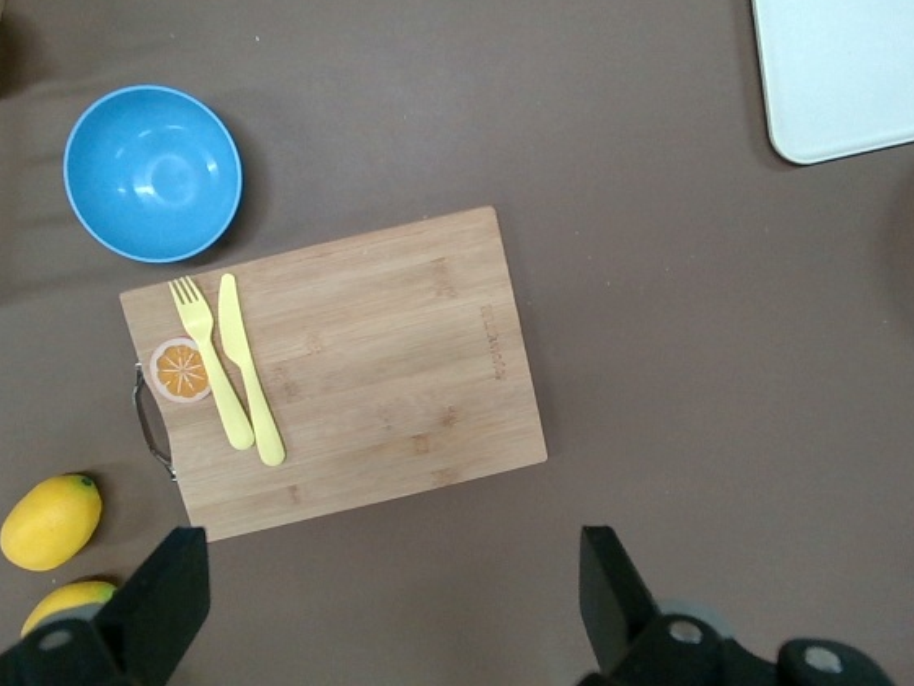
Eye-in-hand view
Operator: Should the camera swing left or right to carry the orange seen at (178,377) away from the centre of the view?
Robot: right
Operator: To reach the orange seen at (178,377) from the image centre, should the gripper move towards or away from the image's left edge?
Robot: towards
